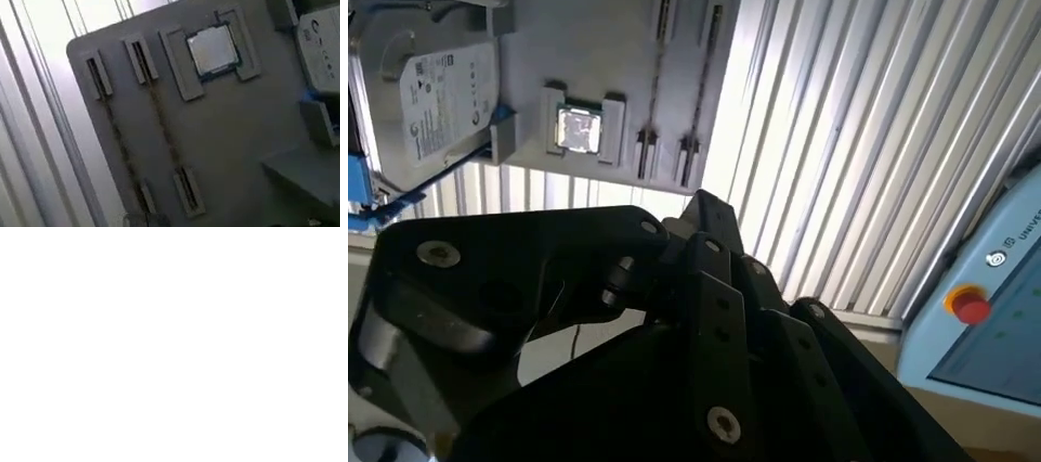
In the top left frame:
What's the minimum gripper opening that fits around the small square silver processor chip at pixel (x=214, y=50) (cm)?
To fit around the small square silver processor chip at pixel (x=214, y=50), the fingers should spread 3.3 cm.
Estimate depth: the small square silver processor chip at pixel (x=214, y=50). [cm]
The range from the camera to the small square silver processor chip at pixel (x=214, y=50) is 35.2 cm.
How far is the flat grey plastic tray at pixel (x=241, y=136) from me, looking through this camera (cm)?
The distance between the lens and the flat grey plastic tray at pixel (x=241, y=136) is 37.0 cm.
